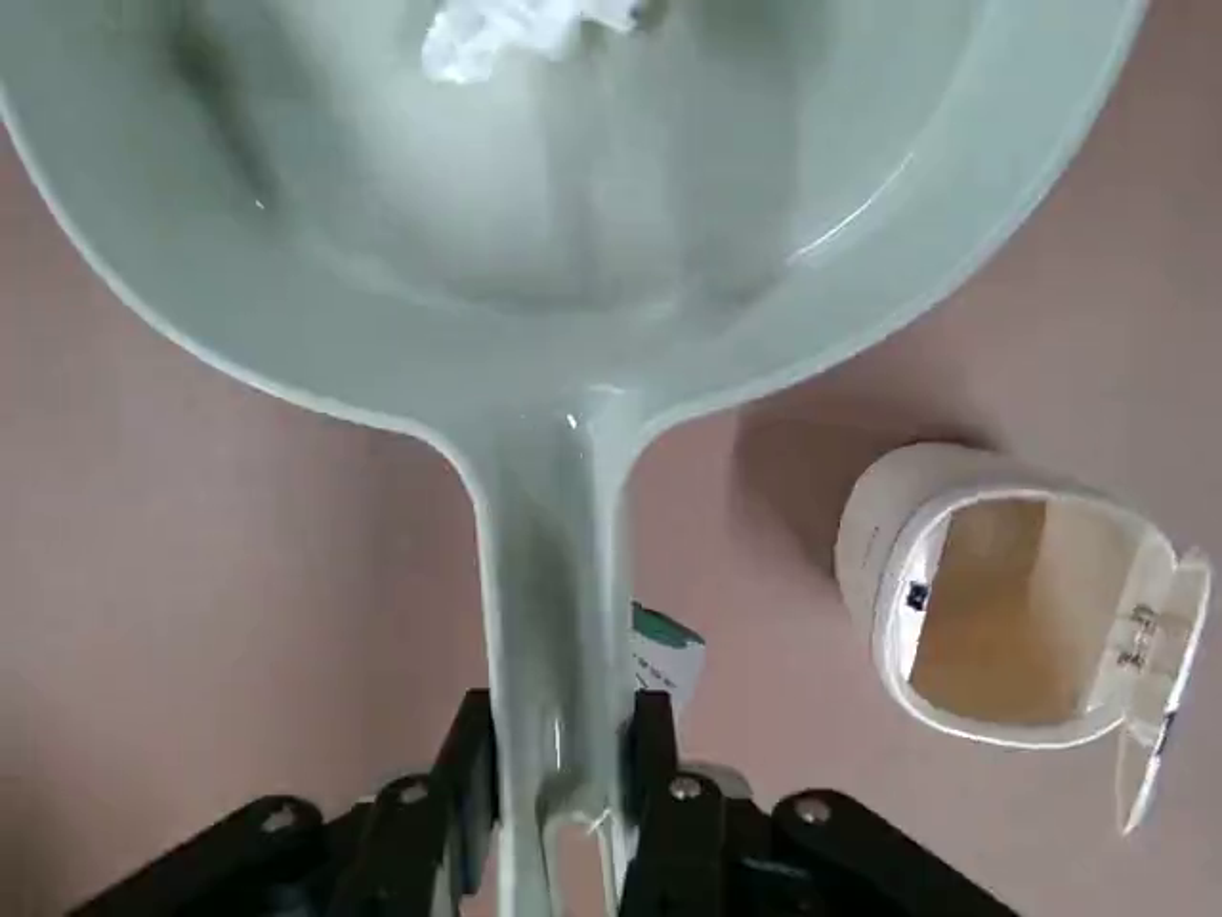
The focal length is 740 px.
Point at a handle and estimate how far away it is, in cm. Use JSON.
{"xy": [545, 472], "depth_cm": 15.2}
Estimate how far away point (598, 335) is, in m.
0.185
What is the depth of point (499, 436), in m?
0.152
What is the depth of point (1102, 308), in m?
0.429
